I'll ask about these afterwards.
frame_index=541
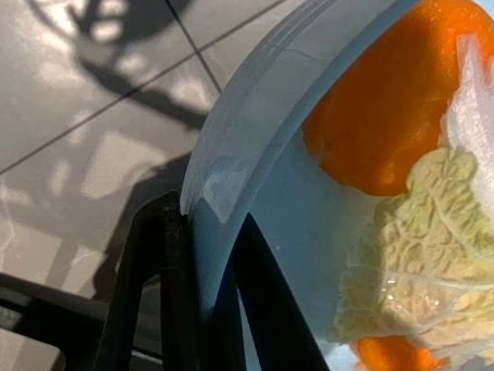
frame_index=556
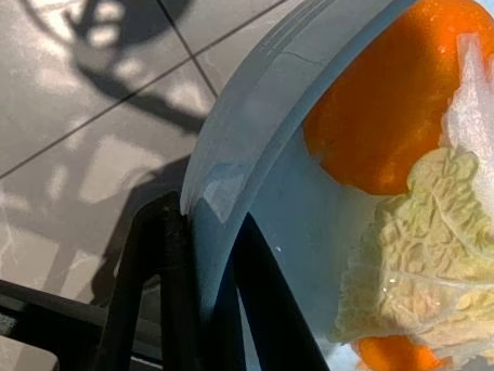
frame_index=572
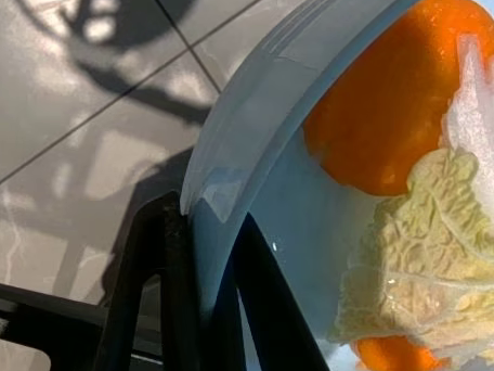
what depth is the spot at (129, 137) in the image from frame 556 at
692mm

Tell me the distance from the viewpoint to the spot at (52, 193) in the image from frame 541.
703mm

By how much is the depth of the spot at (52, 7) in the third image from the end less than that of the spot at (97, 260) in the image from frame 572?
103mm

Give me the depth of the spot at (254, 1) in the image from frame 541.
664mm

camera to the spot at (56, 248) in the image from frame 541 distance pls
727mm

